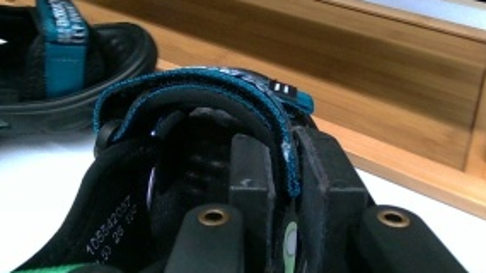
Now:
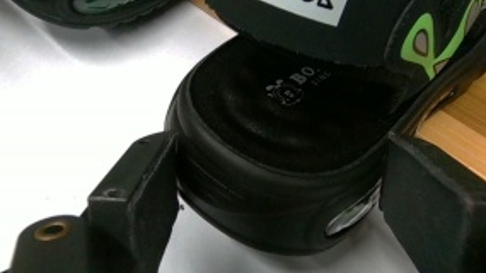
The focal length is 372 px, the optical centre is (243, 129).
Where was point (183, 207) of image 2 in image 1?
hidden
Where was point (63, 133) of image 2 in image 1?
[57, 172]
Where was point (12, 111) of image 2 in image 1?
[16, 165]
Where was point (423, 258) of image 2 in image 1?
on the gripper
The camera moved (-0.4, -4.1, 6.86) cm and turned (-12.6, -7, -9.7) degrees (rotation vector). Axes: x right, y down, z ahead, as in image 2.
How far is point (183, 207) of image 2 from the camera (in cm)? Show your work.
Match in image 1: hidden, so can't triangulate
Estimated depth ≈ 13.3 cm
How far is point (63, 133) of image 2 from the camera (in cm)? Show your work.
Match in image 1: (57, 172)
Lens distortion: small
Corrected for the turn = (57, 172) rotated by (12.6, 7, 9.7) degrees = (112, 63)
Parallax in y = 63 - 133 = -70 px
Pixels from centre = 63 - 129 = -66 px
Depth = (focal length · move down - pixels from centre · move ahead) / parallax = (372 · (-4.1) - (-66) · 6.86) / (-70) = (-1525.2 - (-452.76)) / (-70) = -1072.44 / (-70) = 15.3 cm
